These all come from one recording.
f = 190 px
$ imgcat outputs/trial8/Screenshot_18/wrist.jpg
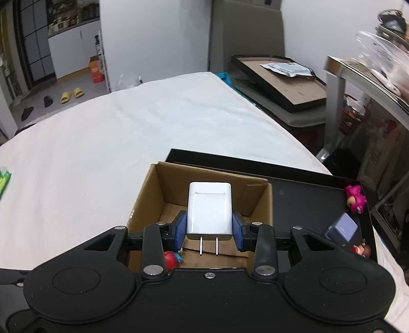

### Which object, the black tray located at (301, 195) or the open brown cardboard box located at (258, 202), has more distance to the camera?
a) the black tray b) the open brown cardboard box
a)

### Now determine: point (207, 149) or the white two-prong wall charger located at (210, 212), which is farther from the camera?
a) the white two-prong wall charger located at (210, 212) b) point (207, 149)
b)

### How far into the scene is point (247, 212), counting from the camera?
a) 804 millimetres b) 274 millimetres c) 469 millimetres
b)

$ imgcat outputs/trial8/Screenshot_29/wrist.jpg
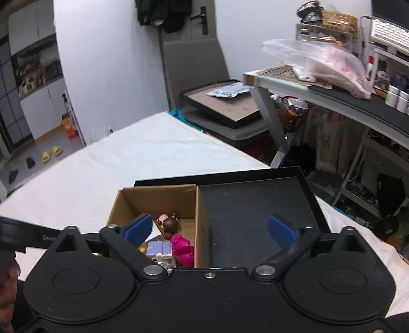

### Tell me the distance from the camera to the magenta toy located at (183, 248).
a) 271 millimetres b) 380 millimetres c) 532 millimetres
a)

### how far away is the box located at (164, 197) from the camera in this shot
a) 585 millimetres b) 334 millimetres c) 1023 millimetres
b)

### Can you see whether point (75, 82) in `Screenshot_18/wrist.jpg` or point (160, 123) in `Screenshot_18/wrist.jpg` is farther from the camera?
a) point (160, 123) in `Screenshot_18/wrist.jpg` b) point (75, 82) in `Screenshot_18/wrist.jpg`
b)

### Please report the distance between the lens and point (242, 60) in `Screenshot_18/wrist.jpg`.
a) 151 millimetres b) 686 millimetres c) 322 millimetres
b)

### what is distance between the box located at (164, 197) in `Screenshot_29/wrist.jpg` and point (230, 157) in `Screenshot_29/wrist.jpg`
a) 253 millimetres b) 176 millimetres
a)

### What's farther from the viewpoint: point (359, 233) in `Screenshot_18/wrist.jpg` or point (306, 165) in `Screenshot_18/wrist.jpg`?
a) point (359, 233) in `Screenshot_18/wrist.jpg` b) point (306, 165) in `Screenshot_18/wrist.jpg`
b)

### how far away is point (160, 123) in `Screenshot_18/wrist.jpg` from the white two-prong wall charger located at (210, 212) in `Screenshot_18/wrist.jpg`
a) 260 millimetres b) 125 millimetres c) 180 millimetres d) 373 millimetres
d)

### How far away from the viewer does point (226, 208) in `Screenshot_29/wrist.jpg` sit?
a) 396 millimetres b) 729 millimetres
a)

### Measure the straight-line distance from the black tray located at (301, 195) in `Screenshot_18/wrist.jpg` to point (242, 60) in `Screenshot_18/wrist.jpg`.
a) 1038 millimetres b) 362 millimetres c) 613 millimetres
c)

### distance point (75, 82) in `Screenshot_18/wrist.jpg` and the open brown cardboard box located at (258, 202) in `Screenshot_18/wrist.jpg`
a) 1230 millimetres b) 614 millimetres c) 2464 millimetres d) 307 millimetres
c)

